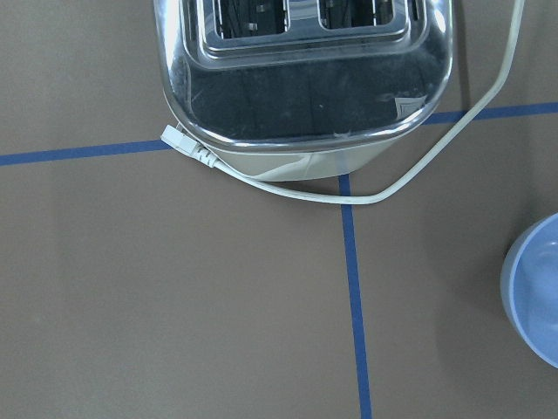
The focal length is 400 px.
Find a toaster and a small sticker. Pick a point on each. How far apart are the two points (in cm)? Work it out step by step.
Toaster: pixel (306, 96), depth ≈ 20.4 cm
Small sticker: pixel (408, 105), depth ≈ 20.4 cm
Gap in the image plane ≈ 5.1 cm
Depth gap = 20.4 − 20.4 = 0.0 cm
Straight-line distance = √(gap in the image plane² + depth gap²) = √(5.1² + 0.0²) = 5.1 cm
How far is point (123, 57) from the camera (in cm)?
39.8
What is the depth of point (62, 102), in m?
0.399
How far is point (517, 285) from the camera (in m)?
0.375
